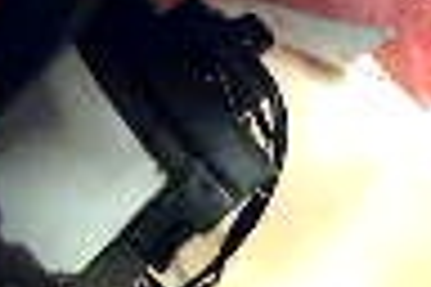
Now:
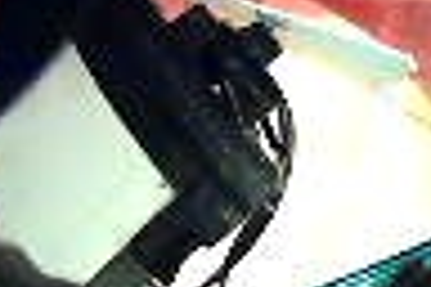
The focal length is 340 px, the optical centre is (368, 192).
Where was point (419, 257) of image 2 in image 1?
out of view
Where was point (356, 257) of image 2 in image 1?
out of view
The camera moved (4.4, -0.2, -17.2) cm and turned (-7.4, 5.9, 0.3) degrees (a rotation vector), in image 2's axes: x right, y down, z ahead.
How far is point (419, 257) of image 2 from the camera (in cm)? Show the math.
Same point in image 1: out of view, so can't triangulate
Depth ≈ 50.7 cm
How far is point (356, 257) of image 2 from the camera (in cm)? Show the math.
Same point in image 1: out of view, so can't triangulate
Depth ≈ 38.8 cm
